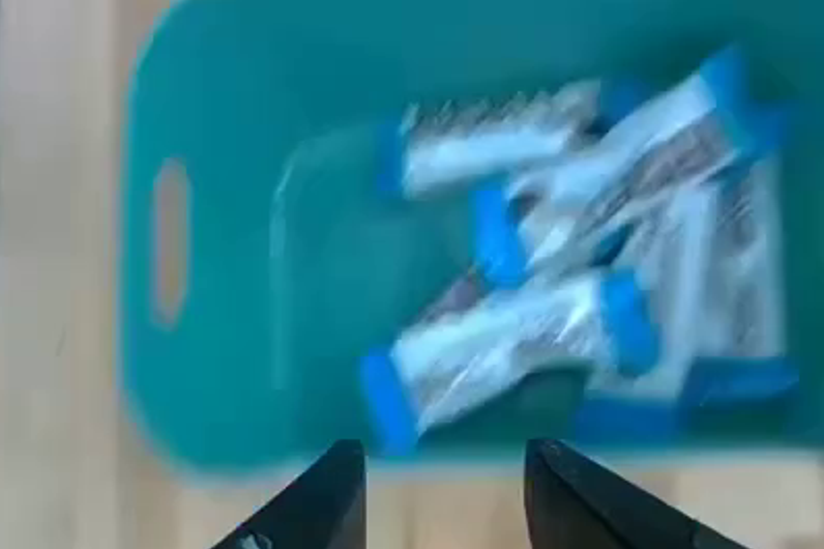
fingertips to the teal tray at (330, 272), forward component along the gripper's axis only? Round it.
approx. 15 cm
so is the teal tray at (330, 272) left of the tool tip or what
yes
